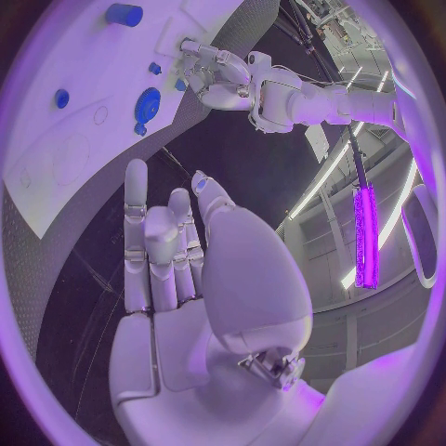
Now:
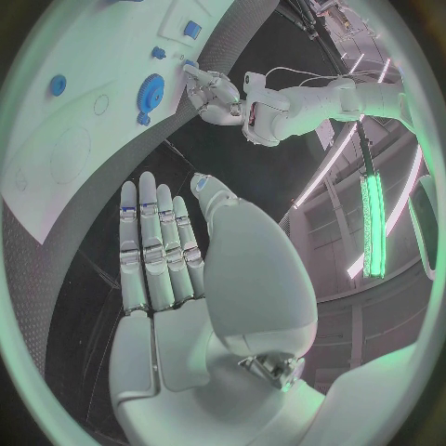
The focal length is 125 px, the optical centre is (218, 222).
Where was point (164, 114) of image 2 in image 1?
[161, 125]
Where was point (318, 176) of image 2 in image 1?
[313, 188]
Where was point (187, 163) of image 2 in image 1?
[184, 171]
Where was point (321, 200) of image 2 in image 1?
[316, 211]
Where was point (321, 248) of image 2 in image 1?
[315, 259]
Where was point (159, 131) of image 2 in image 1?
[155, 140]
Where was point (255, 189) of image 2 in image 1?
[249, 199]
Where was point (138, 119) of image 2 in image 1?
[135, 129]
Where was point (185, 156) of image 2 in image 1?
[182, 164]
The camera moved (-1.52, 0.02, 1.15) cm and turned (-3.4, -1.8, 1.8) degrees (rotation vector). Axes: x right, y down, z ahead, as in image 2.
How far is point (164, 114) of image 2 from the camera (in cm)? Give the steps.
In image 1: (161, 125)
Lens distortion: too large to triangulate
Estimated depth ≈ 26.9 cm
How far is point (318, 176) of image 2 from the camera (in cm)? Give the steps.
In image 1: (313, 188)
Lens distortion: too large to triangulate
Estimated depth ≈ 186.7 cm
